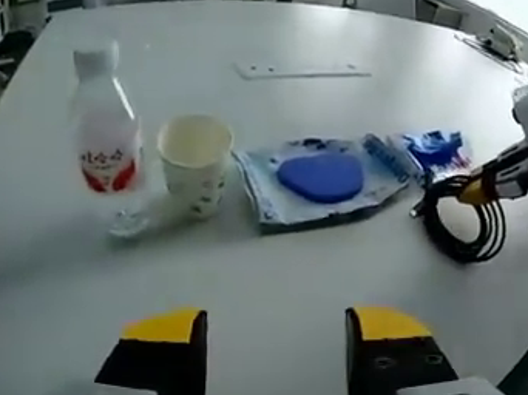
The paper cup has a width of 2.0 in.
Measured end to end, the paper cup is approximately 3.7 in.
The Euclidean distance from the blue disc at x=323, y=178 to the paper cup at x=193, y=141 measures 6.0 in.
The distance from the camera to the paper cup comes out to 12.1 in.
